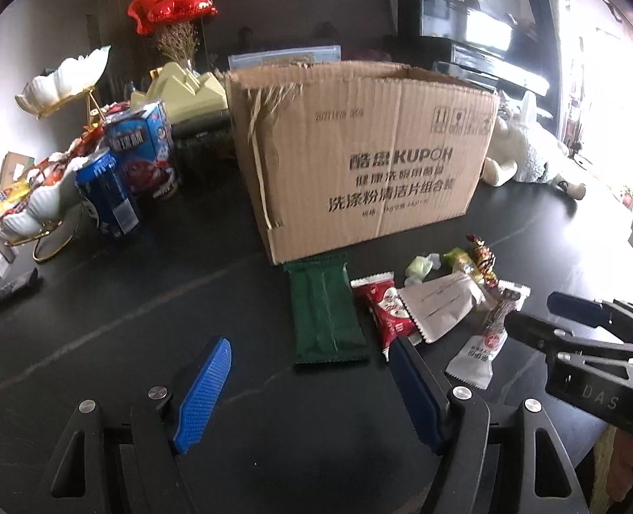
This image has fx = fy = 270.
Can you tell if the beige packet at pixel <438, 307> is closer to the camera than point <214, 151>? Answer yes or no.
yes
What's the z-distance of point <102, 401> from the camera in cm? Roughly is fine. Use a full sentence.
The range from the camera to point <102, 401> is 14 cm.
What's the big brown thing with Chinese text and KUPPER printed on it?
It's a cardboard box.
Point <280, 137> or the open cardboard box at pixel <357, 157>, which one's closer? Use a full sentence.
Between the open cardboard box at pixel <357, 157> and point <280, 137>, the one more in the foreground is point <280, 137>.
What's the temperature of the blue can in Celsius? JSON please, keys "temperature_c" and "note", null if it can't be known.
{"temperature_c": null, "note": "can't tell temperature from a photo"}
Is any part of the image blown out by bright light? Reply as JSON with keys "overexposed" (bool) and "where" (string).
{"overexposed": true, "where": "upper right"}
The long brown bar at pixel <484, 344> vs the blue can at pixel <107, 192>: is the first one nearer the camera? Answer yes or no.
yes
